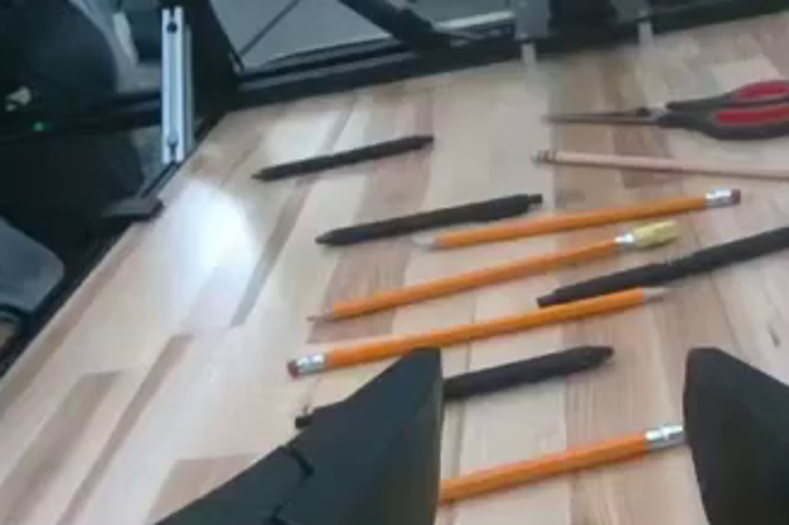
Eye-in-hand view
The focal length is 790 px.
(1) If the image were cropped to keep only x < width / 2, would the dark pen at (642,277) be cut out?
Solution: Yes
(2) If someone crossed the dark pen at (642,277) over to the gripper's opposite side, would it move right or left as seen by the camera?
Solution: Left
